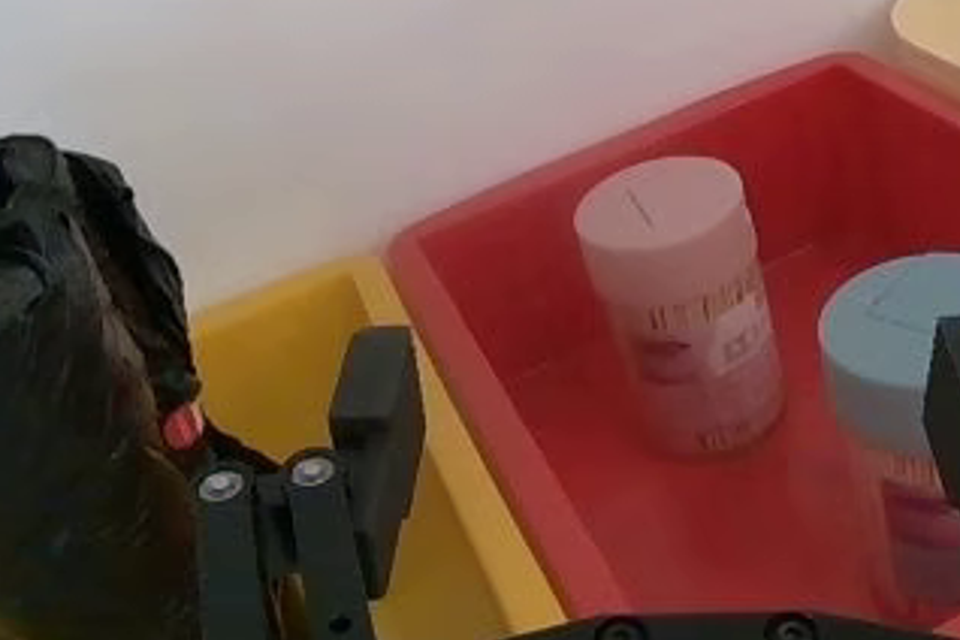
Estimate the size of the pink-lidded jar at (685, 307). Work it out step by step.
Actual size ≈ 9.1 cm
Endpoints: (647, 165), (724, 451)
Size in the image = √((724 − 647)² + (451 − 165)²) = 296 px
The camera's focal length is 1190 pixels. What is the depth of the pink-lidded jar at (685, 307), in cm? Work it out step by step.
Depth = focal length × actual size / size in the image = 1190 × 9.1 / 296 = 36.6 cm
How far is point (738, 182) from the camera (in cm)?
34.7
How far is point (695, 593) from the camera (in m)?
0.33
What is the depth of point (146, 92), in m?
0.35
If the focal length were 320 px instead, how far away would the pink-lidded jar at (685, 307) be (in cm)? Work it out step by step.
Depth = focal length × actual size / size in the image = 320 × 9.1 / 296 = 9.8 cm
